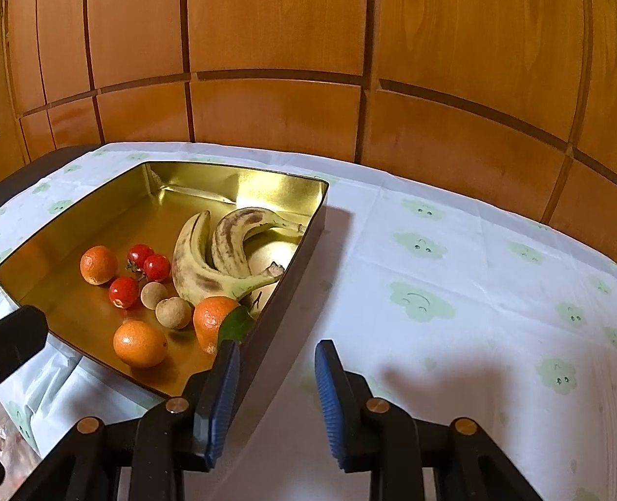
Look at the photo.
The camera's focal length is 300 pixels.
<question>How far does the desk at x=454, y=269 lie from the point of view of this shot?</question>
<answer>321 mm</answer>
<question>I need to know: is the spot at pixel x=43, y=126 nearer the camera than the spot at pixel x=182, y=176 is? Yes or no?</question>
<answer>no</answer>
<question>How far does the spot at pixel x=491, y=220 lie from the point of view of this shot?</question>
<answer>422 mm</answer>
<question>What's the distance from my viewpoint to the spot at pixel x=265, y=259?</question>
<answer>300 mm</answer>
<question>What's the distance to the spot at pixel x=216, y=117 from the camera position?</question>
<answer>580 mm</answer>
